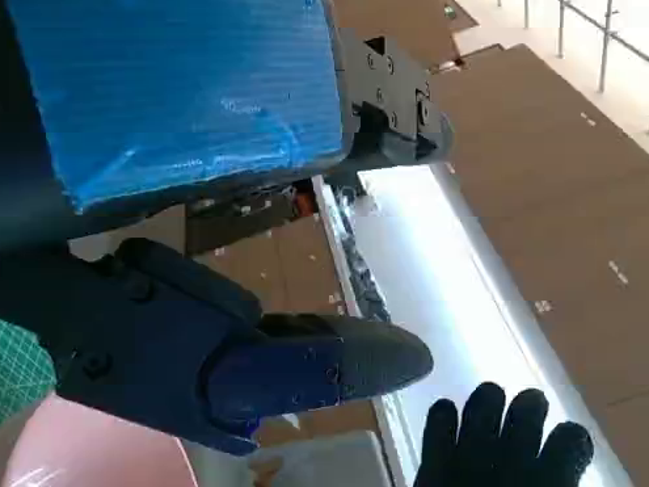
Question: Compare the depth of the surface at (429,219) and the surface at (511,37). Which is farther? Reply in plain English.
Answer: It's the surface at (511,37).

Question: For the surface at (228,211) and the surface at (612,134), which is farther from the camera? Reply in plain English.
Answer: I think the surface at (228,211).

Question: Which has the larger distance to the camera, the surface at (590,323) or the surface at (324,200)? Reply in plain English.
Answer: Farther: the surface at (324,200)

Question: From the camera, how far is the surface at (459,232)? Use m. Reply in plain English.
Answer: That's 2.73 m.

